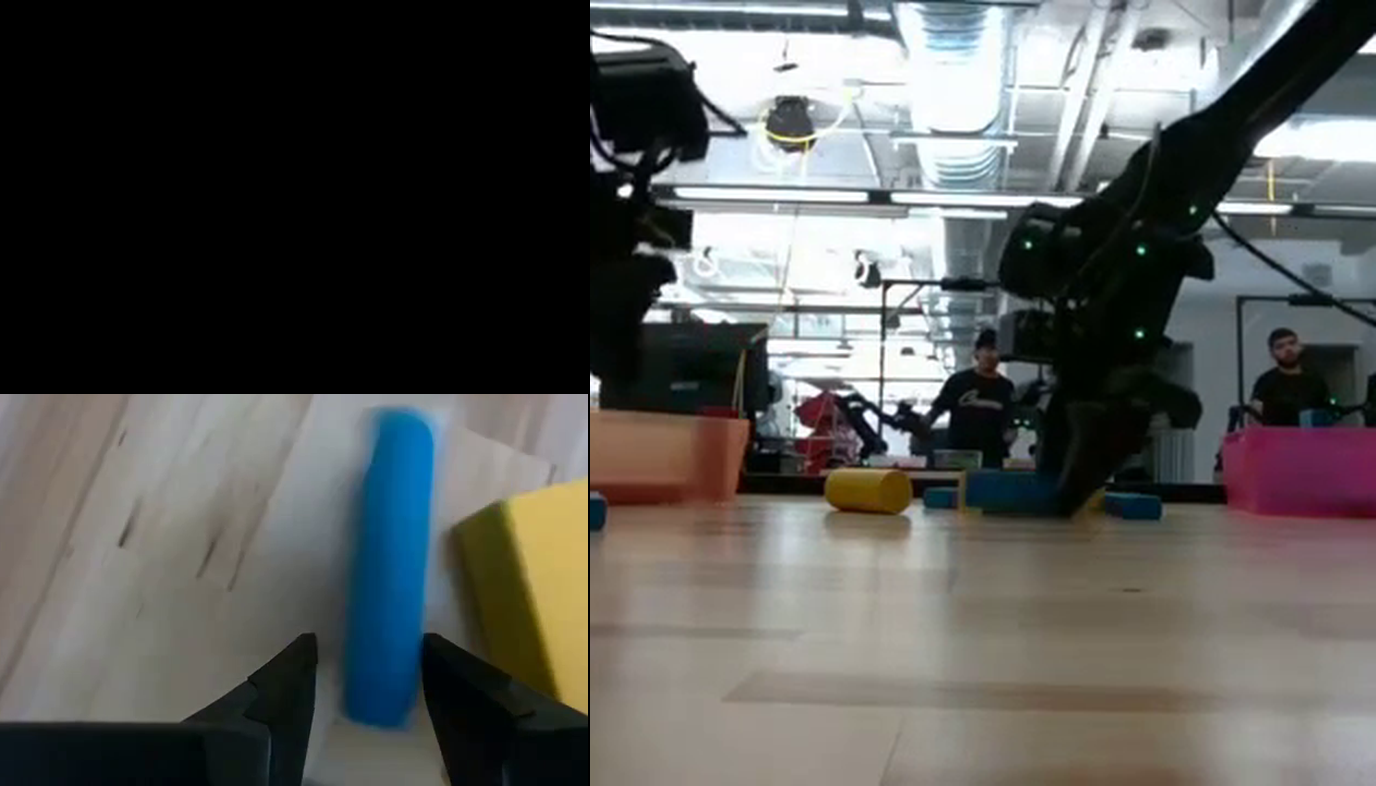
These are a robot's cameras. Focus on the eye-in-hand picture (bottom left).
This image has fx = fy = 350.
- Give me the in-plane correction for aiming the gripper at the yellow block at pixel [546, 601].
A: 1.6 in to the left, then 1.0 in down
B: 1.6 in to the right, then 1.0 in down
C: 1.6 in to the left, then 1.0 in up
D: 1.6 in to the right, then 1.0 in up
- D
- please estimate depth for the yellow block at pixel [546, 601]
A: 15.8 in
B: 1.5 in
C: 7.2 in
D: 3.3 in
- D
